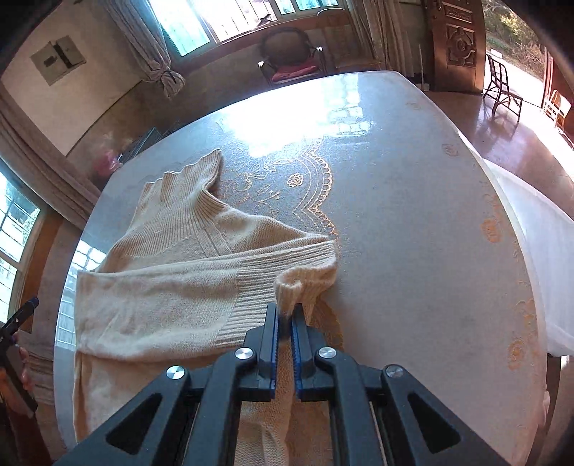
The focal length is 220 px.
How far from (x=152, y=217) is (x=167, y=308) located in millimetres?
193

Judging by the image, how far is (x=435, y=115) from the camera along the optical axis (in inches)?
8.81

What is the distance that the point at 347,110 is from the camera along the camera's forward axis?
0.28 meters

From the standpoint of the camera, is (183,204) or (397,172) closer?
(397,172)

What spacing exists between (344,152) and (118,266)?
1.167ft

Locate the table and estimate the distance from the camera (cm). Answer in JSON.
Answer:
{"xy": [413, 233], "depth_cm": 16.9}

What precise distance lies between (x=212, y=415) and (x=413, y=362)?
0.14 meters

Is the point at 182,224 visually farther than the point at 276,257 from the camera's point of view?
Yes

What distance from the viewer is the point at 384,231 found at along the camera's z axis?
0.18 metres

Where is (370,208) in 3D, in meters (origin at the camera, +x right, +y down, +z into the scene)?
(0.083, -0.041, 0.195)

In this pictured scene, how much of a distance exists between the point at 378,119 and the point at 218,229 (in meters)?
0.26

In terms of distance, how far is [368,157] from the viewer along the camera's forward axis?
22.2 cm

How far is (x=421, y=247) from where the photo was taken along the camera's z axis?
160 mm

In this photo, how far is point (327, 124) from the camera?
0.27 m

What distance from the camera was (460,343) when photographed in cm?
11.5

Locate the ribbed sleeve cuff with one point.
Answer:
(297, 283)

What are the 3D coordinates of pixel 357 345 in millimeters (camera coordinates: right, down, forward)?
(56, 70, 149)

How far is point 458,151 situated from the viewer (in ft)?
0.61

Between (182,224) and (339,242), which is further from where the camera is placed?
(182,224)

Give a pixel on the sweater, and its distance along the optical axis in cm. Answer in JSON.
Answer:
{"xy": [172, 286], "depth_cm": 20.0}
